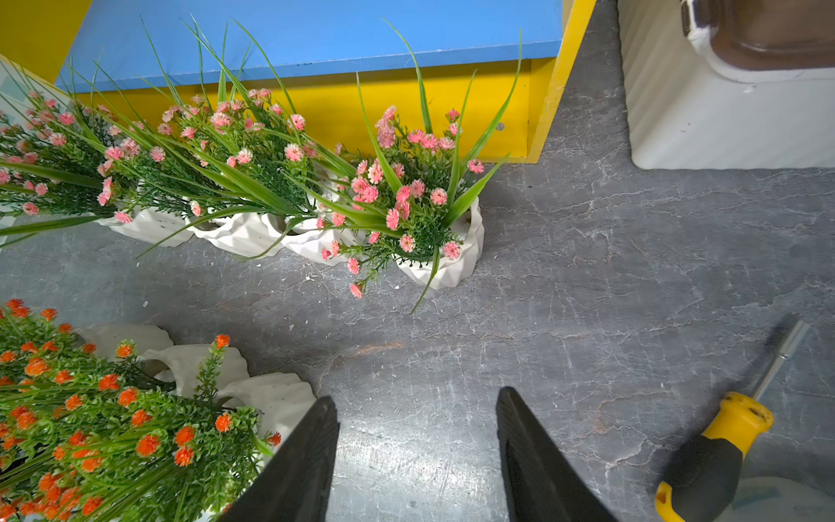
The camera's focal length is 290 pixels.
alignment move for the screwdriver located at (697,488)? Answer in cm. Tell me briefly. 20.5 cm to the right and 14.8 cm down.
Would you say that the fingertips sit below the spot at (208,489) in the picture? No.
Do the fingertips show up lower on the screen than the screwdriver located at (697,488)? No.
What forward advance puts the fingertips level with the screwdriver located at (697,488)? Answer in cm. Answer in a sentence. That'd be 5.7 cm.
